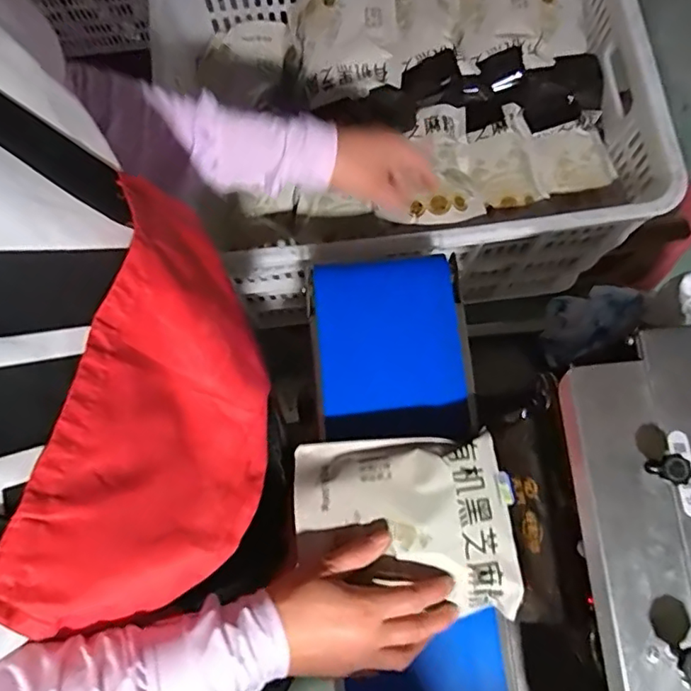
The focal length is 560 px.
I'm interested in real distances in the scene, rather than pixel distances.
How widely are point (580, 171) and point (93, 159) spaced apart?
633 mm

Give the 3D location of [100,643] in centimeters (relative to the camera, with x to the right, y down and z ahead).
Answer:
(-15.5, 18.9, 36.0)

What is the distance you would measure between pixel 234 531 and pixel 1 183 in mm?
246

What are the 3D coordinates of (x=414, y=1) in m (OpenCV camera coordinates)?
(0.093, -0.463, 0.747)

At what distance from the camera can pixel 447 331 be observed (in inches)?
21.79

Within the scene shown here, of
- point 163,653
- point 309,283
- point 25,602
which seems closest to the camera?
point 25,602

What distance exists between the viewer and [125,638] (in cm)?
36.5

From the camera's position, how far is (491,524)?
0.45 m

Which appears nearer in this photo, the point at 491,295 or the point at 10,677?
the point at 10,677

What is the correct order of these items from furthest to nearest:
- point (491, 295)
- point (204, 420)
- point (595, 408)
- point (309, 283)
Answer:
point (491, 295) → point (309, 283) → point (595, 408) → point (204, 420)

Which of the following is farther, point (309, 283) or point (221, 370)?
point (309, 283)

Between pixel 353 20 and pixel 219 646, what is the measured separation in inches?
29.41

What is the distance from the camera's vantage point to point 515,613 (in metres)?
0.46

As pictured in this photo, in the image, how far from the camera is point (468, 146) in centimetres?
70.7

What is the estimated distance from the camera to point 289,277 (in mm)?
754

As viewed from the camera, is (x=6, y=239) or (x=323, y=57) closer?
(x=6, y=239)

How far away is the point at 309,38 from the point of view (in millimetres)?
734

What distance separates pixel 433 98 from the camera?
710 mm

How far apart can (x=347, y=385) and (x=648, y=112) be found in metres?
0.50

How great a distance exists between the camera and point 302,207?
0.75 metres

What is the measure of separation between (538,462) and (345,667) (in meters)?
0.23

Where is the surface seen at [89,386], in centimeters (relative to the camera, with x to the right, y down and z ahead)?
(-10.4, 1.7, 22.9)

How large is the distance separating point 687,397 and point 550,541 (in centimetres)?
16.3
